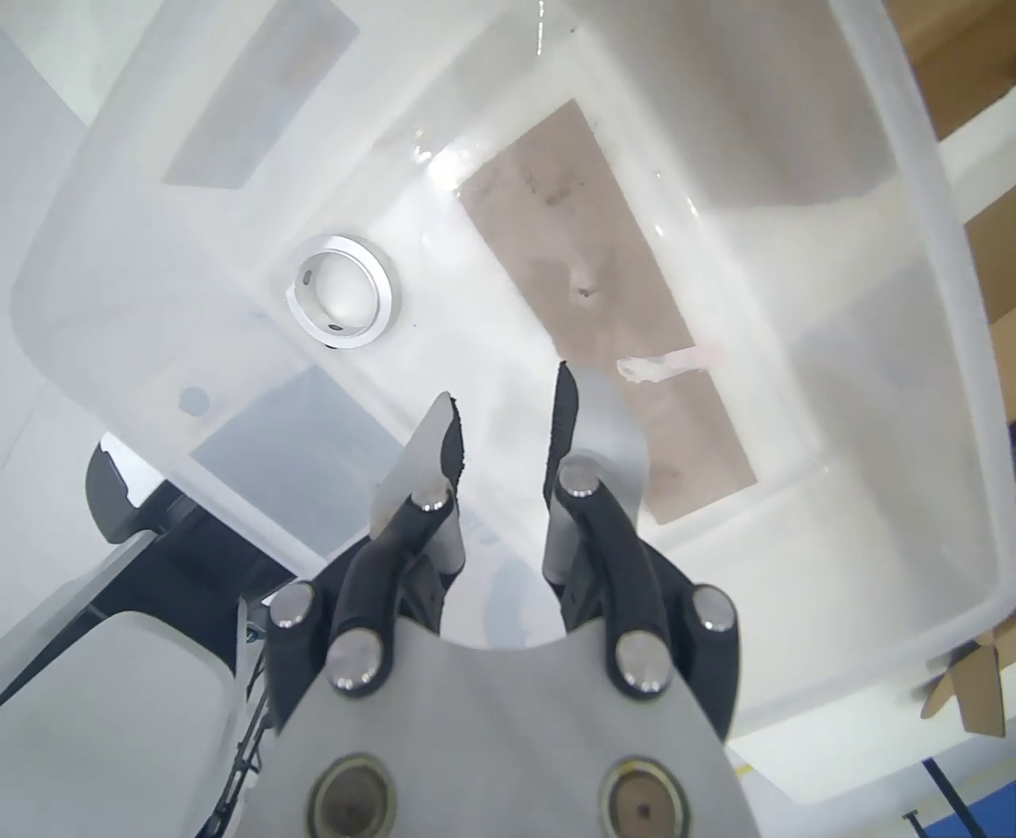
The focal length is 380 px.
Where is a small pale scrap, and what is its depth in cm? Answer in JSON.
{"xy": [669, 365], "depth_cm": 18.7}
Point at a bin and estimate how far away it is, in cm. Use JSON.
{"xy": [914, 198], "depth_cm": 15.2}
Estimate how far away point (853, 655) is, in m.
0.289
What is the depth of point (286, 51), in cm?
8.4
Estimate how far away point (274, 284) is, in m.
0.175
